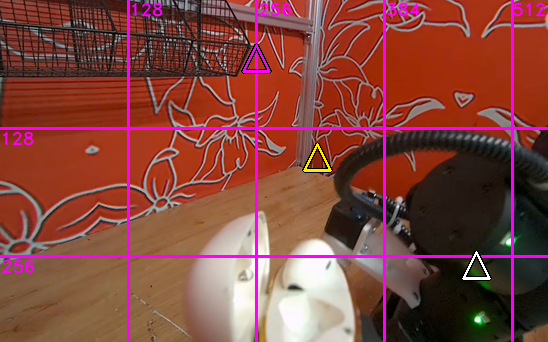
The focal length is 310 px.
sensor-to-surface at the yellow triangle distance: 1.008 metres
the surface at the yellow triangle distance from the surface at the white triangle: 0.865 metres
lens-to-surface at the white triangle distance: 0.149 metres
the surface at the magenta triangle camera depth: 0.807 metres
